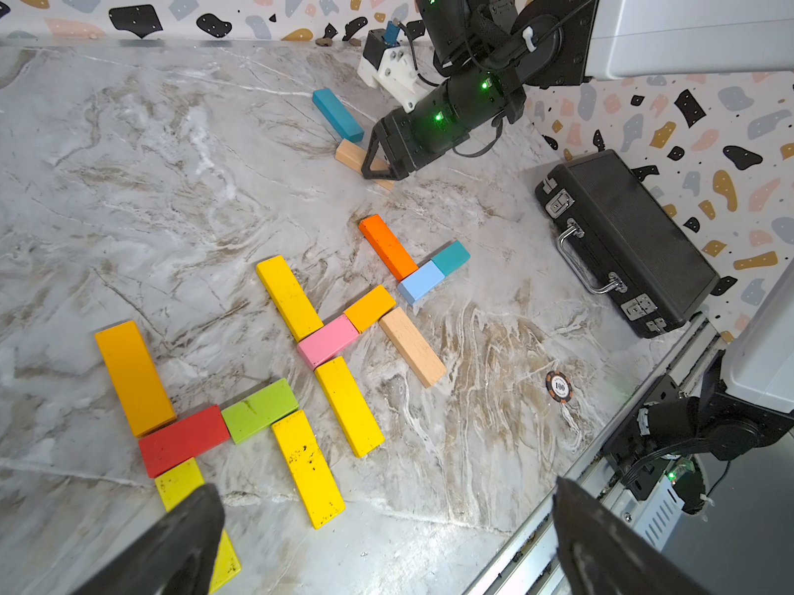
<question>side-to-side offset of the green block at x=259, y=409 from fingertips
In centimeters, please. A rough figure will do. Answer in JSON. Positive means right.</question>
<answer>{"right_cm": -11}</answer>
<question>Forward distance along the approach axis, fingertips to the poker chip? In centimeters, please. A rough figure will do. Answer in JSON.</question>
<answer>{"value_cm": 29}</answer>
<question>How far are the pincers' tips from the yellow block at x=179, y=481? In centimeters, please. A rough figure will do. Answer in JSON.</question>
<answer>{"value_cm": 24}</answer>
